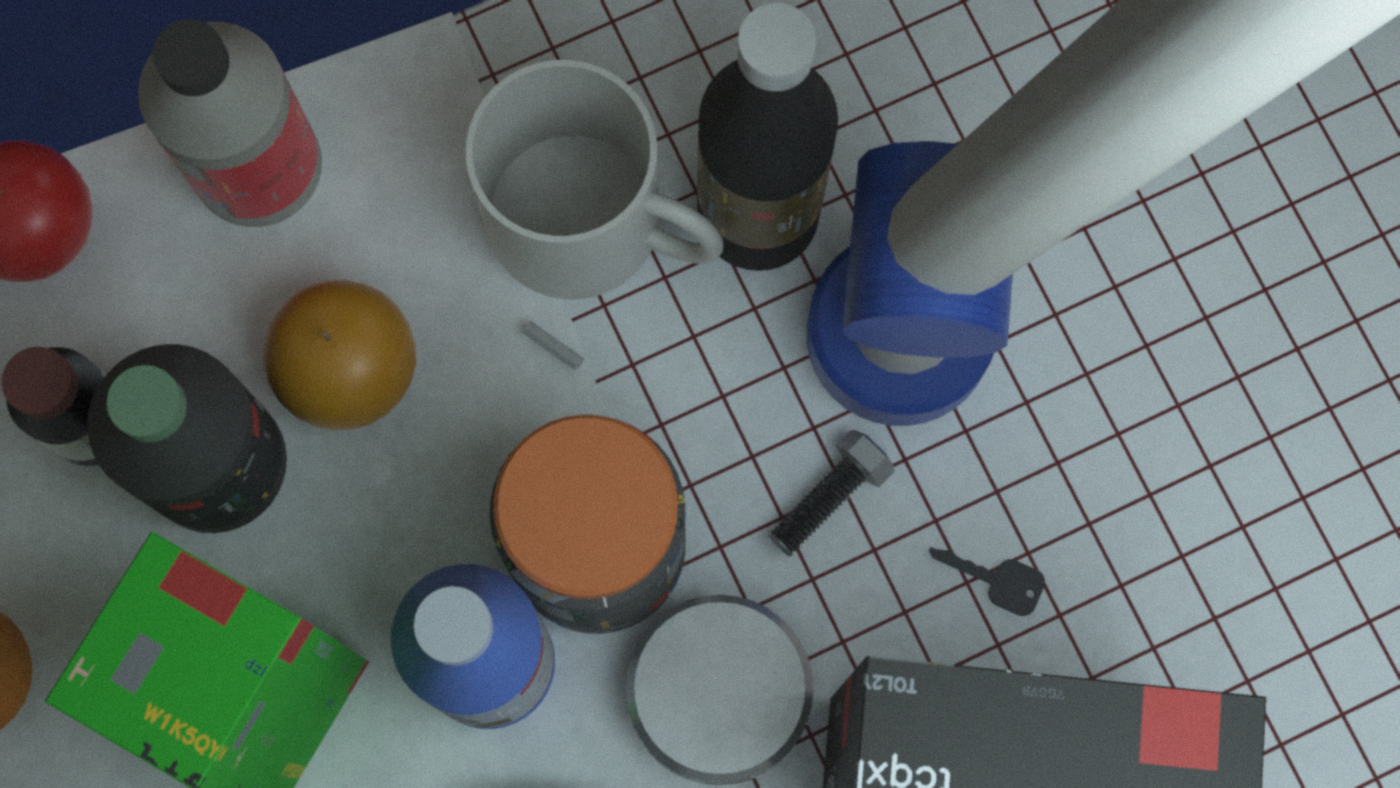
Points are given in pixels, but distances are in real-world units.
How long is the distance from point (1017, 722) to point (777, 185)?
258 mm

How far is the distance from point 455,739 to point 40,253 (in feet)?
0.973

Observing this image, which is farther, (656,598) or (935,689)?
(656,598)

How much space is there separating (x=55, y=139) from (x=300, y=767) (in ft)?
3.729

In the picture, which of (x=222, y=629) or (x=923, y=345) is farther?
(x=923, y=345)

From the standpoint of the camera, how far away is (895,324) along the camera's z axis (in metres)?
0.899

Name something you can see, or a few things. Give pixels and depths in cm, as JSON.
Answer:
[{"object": "key", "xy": [1001, 581], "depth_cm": 104.3}]

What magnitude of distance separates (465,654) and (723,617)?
0.558 ft

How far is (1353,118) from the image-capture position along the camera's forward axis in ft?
3.594

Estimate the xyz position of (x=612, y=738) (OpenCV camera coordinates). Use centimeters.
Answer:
(-4.1, 16.0, 102.9)

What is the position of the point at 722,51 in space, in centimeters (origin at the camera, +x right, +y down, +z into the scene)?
(1.1, -17.0, 110.1)

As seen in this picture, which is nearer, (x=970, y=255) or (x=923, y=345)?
(x=970, y=255)

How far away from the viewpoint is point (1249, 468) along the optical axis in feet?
3.473

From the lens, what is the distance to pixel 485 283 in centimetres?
107.4

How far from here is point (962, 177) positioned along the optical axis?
31.79 inches

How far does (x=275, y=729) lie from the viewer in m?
0.915

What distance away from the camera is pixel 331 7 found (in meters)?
2.026

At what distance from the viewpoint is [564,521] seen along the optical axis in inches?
36.26
